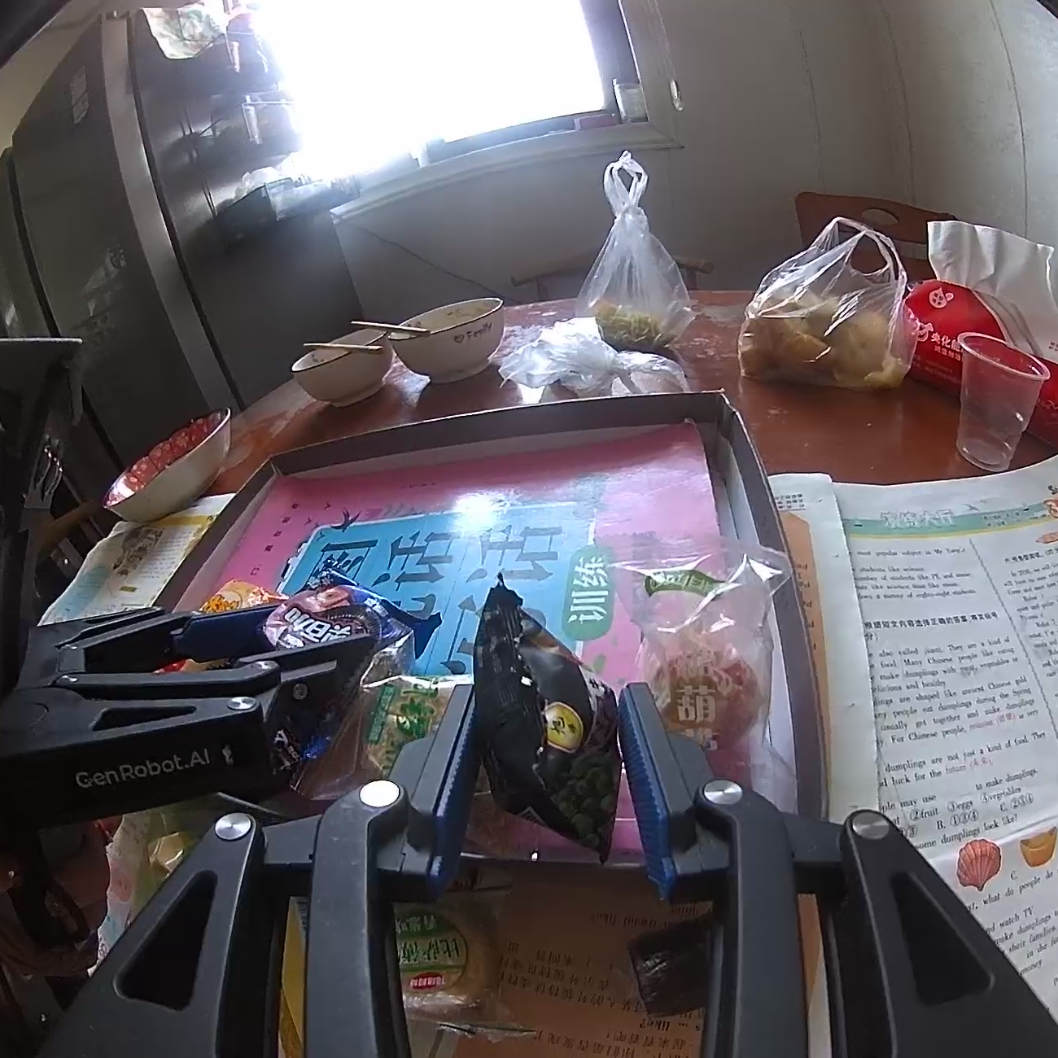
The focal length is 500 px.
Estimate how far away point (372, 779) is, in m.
0.13
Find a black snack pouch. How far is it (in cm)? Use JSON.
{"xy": [544, 718], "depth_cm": 9.7}
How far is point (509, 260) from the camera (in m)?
1.10
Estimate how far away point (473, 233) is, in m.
1.06
